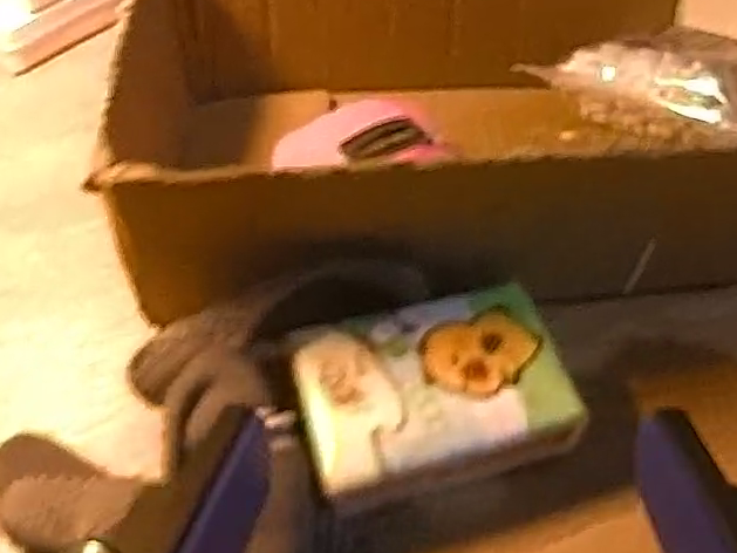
Which of the two gets the larger horizontal pixel coordinate, the tissue pack or the grey sock at (172, 412)?
the tissue pack
After swapping the positions of the tissue pack and the grey sock at (172, 412) in an editor, which side of the tissue pack is the grey sock at (172, 412) on, right or left?
right
